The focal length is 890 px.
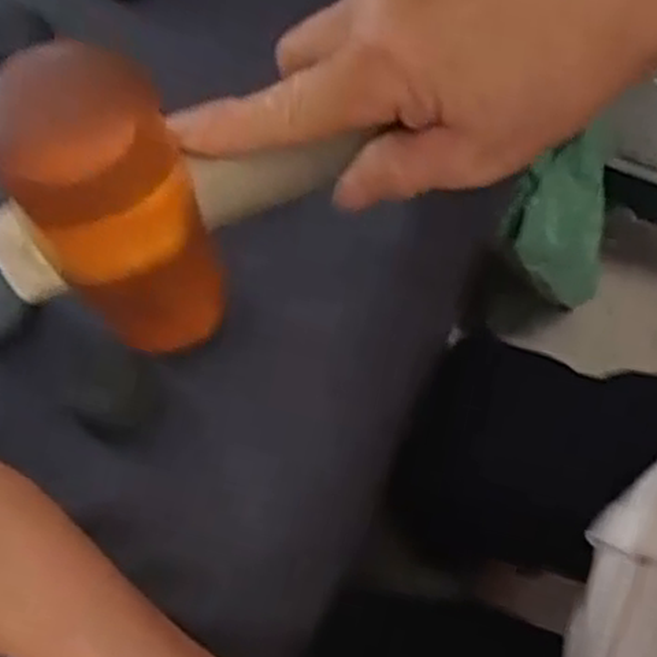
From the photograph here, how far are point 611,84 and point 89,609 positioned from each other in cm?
22.7

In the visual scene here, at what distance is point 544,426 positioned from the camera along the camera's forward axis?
47.8 cm

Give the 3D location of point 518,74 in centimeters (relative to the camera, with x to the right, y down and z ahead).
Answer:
(5.7, -7.3, 27.6)

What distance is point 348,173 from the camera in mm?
322

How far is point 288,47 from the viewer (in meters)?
0.321

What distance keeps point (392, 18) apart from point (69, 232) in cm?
11.7

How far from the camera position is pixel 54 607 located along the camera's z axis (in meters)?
0.269

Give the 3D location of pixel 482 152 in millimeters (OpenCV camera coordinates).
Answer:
(50, -54, 294)

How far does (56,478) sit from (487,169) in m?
0.194

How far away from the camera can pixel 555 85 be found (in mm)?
278

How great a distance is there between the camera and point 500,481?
0.482 metres

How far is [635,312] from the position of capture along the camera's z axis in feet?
3.047

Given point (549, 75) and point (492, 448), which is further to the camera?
point (492, 448)

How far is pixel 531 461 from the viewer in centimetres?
48.0

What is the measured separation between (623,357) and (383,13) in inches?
27.99

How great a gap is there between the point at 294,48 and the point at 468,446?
0.243 m

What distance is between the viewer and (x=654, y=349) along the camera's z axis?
91.4 centimetres

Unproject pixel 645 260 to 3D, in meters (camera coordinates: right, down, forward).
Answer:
(0.340, -0.070, 0.949)

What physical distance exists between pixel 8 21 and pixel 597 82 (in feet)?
0.956
